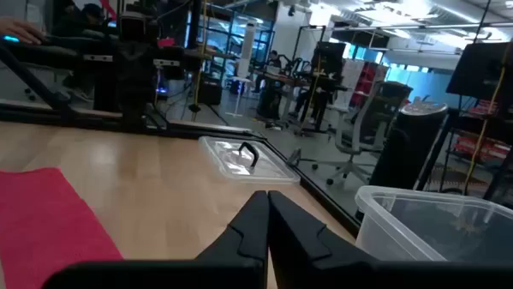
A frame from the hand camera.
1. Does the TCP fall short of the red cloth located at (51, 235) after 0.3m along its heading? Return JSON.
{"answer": false}
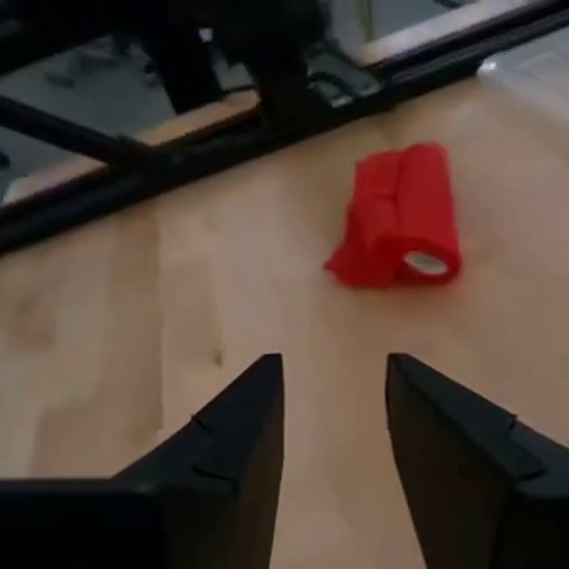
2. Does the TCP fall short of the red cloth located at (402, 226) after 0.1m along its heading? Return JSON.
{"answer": true}
